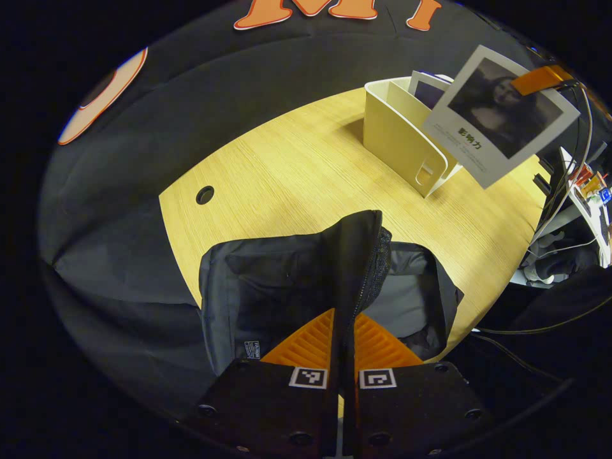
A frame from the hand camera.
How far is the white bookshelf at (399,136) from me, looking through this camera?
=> It's roughly 31.9 cm from the lens.
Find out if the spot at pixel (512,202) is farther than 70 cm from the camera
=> No.
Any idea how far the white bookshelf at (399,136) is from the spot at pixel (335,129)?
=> About 24.2 cm, straight-line.
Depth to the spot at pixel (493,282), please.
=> It's about 28.9 cm away.
